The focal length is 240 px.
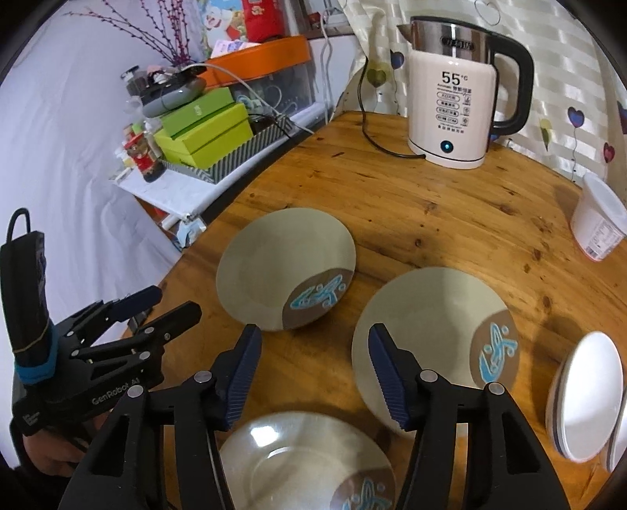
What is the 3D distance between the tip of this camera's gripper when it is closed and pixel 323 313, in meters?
0.073

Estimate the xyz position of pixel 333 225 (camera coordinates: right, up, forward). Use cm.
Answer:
(2.2, 4.4, 25.7)

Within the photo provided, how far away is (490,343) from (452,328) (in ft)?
0.130

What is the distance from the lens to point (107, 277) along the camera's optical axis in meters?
0.794

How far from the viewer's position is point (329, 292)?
0.700ft

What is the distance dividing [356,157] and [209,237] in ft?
0.848

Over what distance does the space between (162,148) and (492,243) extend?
2.305 ft

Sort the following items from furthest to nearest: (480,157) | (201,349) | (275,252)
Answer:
(480,157)
(275,252)
(201,349)

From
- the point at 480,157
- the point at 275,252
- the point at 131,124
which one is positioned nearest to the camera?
the point at 275,252

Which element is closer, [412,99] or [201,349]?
[201,349]

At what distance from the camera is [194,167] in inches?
15.98

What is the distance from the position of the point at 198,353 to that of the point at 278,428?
0.386ft

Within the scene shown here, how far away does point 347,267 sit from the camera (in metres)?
0.224

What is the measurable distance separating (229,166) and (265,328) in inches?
13.15

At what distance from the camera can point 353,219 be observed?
0.923 feet

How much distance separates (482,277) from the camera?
0.670 feet

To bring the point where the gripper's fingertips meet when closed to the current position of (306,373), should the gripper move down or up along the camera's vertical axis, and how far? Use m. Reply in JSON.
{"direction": "down", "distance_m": 0.056}

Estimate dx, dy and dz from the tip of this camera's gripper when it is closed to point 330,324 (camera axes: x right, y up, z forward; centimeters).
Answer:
(1.5, -1.6, 8.6)

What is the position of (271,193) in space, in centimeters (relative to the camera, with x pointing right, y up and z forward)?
(-6.1, 10.8, 34.3)

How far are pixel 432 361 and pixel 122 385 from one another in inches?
8.50

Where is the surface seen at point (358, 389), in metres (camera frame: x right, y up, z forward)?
(0.037, -0.101, 0.177)

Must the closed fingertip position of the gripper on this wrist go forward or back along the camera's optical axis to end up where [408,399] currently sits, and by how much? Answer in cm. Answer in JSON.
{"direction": "back", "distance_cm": 6.2}

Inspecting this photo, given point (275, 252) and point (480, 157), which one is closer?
point (275, 252)

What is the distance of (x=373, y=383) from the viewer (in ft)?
0.539

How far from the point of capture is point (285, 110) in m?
0.509

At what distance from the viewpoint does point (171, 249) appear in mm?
1068

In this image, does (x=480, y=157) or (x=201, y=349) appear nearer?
(x=201, y=349)
